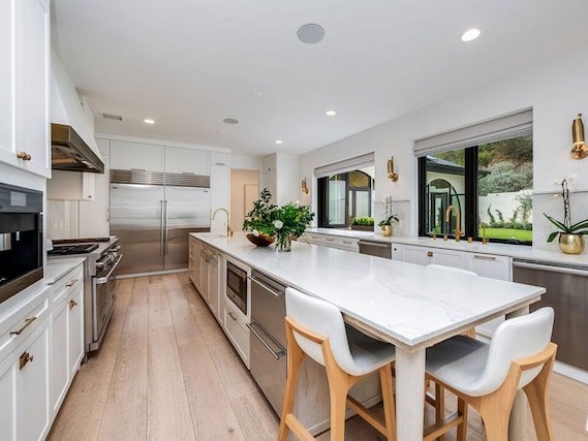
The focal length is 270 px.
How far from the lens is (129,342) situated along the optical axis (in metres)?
2.61

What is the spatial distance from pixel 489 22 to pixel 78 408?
3815 millimetres

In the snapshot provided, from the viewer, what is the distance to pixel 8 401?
106cm

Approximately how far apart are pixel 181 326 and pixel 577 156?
3998 millimetres

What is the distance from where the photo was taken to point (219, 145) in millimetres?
5702

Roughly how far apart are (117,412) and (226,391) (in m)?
0.64

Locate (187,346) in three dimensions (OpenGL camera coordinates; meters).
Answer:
(-0.96, -1.14, -2.53)

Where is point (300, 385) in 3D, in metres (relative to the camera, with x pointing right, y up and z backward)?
(0.03, -0.83, -1.37)

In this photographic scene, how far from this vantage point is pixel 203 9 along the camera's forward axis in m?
1.95

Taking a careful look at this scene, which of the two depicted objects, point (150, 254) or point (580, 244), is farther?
point (150, 254)

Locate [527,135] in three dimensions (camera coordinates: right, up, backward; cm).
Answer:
(244, 89, -275)

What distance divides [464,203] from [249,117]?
10.4ft

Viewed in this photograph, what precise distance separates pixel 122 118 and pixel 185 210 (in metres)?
2.00

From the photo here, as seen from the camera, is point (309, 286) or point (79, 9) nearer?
point (309, 286)

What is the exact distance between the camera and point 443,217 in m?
3.64

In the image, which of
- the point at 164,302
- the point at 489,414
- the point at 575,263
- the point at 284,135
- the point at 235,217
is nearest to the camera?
the point at 489,414

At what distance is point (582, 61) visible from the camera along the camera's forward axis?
2200 millimetres

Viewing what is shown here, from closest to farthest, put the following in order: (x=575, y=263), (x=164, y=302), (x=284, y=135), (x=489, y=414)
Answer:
1. (x=489, y=414)
2. (x=575, y=263)
3. (x=164, y=302)
4. (x=284, y=135)

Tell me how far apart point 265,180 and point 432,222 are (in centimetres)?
415

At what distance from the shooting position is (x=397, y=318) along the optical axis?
3.07 feet

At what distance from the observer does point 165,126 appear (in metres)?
4.51

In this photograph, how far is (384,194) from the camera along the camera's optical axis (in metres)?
4.20

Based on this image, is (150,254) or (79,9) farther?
(150,254)
